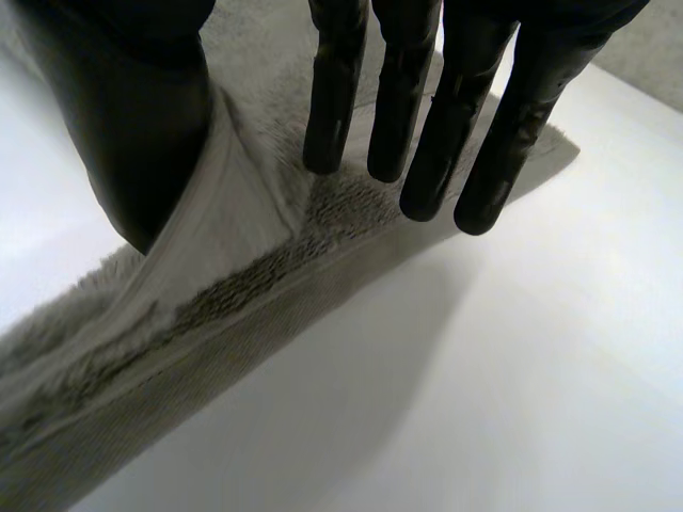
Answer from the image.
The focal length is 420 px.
what's the real distance point (412, 364) to point (624, 68)
Reply in plain English. Answer: My estimate is 614 millimeters.
Along the viewing direction, how far away is point (624, 68)? Reply in plain English. Answer: It's roughly 566 millimeters from the lens.
Point (399, 334) is how far from the camera? Reply in plain English. Answer: 173 millimeters from the camera.
What's the camera depth reading for point (412, 364)? Reply in plain English. Answer: That's 166 millimeters.
